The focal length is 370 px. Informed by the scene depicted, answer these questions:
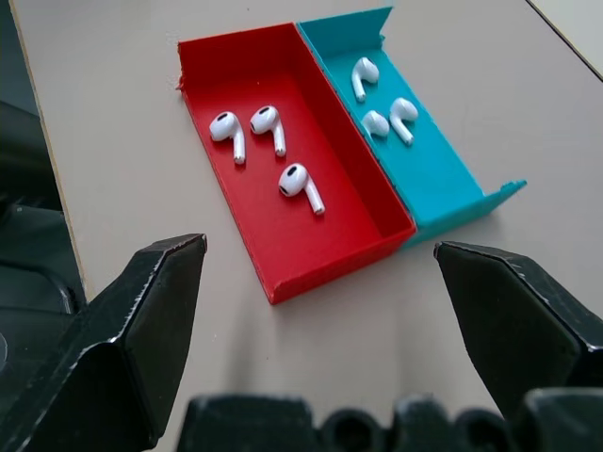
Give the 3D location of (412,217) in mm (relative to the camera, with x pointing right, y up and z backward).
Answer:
(55, 3, -177)

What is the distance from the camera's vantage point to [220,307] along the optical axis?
0.18 meters

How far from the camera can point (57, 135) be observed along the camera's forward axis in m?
0.21

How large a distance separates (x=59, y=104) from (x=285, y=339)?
0.612ft

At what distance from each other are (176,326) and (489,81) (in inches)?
11.48

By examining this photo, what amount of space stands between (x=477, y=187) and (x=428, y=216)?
42 millimetres

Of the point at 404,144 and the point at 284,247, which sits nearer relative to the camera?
the point at 284,247

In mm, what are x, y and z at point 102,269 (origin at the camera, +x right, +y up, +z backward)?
(-94, -22, -177)

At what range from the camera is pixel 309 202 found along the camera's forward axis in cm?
20.5

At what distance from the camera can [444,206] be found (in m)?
0.22

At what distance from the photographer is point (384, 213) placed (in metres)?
0.19

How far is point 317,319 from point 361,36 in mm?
196

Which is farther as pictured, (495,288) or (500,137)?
(500,137)

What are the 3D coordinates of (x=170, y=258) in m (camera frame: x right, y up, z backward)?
(-0.026, -0.007, -0.076)

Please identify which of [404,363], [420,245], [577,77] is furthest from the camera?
[577,77]

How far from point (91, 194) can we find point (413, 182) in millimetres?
180

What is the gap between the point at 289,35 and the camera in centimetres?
22.7

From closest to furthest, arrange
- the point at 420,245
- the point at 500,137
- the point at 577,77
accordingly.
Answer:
the point at 420,245, the point at 500,137, the point at 577,77

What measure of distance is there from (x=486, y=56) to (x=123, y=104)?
26.8cm

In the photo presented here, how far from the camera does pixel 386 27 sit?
0.28m

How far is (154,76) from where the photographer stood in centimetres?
23.3

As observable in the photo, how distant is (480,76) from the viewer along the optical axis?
27.7 cm

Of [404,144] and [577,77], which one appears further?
[577,77]
